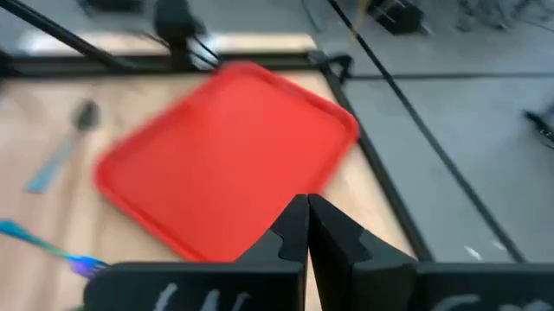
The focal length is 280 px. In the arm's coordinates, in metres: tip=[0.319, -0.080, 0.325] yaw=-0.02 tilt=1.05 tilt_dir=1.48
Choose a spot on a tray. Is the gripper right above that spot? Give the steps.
Tray: at (229, 168)
Spot straight below the gripper: below the picture
Error right in the picture ~ -0.061 m
Error up in the picture ~ 0.251 m
Picture right, in the arm's axes = (cos(yaw), sin(yaw)) = (cos(-0.02), sin(-0.02)) = (1.000, -0.020)
Picture up, in the arm's axes = (-sin(yaw), cos(yaw)) = (0.020, 1.000)
Move = error right * picture right + error up * picture up = -0.061 * (1.000, -0.020) + 0.251 * (0.020, 1.000) = (-0.056, 0.252) m
New position = tip + move = (0.319, -0.080) + (-0.056, 0.252) = (0.263, 0.172) m
Distance to move = sqrt((-0.056)**2 + 0.252**2) = 0.258 m
Lined up (within 0.02 m)? 0.258 >= 0.02, so no
